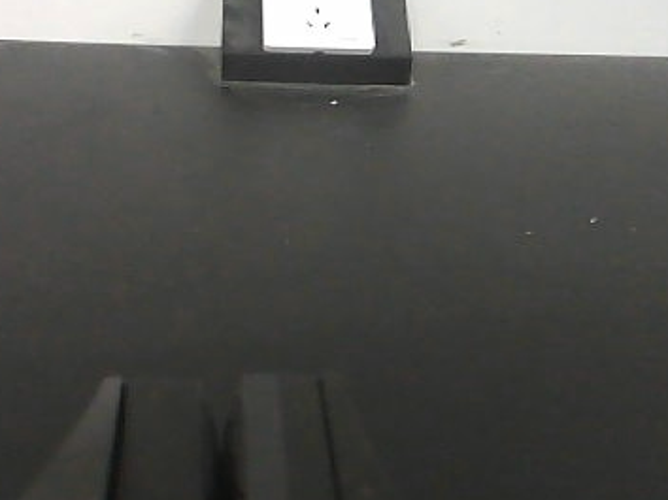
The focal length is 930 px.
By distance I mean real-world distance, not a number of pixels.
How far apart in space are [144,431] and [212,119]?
1.807 feet

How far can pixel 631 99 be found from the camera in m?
0.738

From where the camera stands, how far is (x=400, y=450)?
1.204ft

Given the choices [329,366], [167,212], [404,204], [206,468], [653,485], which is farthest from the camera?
[404,204]

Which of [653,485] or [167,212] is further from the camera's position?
[167,212]

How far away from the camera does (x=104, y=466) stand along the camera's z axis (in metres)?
0.095

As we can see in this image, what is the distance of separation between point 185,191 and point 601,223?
23.7cm

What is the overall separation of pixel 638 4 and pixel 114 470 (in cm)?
80.5

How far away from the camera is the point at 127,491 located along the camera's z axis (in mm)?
93

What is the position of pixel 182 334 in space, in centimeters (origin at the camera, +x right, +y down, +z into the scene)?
(-6.8, 3.8, 41.5)

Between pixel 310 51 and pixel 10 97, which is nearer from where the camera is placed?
pixel 10 97

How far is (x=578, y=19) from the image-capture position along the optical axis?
0.815 meters

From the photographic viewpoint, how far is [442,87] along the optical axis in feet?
2.391

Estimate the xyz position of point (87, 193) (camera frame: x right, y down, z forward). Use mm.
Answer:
(-143, -33, 528)

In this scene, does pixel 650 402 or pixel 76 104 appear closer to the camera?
pixel 650 402

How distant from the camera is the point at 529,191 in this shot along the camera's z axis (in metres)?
0.579

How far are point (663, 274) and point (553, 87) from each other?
10.97 inches

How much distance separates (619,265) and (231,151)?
24.0 centimetres

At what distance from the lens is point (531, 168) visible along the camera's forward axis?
0.612m

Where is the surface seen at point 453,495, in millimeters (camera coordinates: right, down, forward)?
(42, 88, 349)

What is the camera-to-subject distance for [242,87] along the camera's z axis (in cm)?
69.6

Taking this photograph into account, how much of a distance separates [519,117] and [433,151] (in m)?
0.101

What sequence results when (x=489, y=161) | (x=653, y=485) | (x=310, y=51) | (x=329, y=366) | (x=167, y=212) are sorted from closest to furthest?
(x=653, y=485) < (x=329, y=366) < (x=167, y=212) < (x=489, y=161) < (x=310, y=51)
